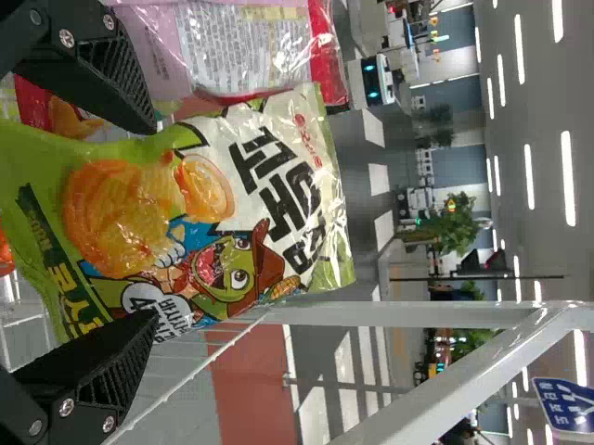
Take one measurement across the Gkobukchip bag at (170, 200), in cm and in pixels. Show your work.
Physical span ≈ 13.0 cm
Endpoints: (163, 130), (185, 331)
Span in pixels = √((185 − 163)² + (331 − 130)²) = 202 px
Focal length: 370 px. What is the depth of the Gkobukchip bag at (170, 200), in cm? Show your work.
Distance = focal length × physical span / span in pixels = 370 × 13.0 / 202 = 23.8 cm
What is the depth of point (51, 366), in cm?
10.0
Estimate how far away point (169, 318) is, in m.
0.23
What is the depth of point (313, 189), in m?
0.28
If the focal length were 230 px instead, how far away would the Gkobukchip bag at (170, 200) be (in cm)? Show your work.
Distance = focal length × physical span / span in pixels = 230 × 13.0 / 202 = 14.8 cm
